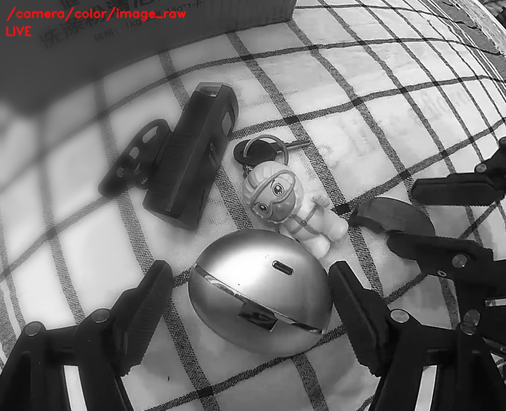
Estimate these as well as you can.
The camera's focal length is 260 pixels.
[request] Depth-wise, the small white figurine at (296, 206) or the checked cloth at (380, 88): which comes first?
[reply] The small white figurine is in front.
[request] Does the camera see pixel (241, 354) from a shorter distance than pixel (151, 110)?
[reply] yes
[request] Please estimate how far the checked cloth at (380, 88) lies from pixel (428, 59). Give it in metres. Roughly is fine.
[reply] 0.10m or so.
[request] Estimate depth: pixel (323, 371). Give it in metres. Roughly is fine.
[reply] Maybe 0.11m.
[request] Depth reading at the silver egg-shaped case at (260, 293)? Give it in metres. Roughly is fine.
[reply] 0.09m from the camera.
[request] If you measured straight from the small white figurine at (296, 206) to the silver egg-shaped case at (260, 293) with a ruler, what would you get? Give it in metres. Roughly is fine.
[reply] Around 0.04m, point to point.
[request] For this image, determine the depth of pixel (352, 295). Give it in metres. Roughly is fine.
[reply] Around 0.09m.
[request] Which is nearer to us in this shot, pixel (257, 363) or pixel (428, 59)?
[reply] pixel (257, 363)
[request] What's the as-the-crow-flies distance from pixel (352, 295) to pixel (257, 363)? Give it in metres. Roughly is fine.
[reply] About 0.06m.
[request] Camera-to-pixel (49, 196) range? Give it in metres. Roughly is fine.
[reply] Around 0.12m.
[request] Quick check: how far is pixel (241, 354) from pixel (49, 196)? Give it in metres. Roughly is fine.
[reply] The distance is about 0.14m.
